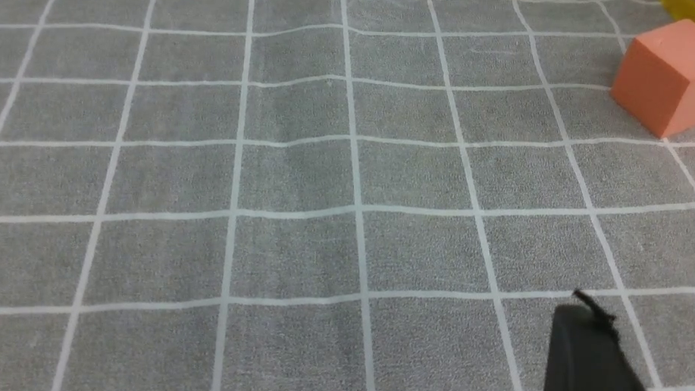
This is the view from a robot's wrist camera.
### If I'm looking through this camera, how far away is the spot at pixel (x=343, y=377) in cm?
22.6 cm

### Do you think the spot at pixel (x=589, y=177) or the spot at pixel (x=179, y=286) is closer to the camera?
the spot at pixel (x=179, y=286)

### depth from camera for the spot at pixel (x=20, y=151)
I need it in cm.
28.5 cm

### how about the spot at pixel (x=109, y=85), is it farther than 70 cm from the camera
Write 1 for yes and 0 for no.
0

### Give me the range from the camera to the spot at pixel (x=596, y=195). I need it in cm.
29.0 cm

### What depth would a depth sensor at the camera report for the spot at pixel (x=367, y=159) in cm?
29.2 cm

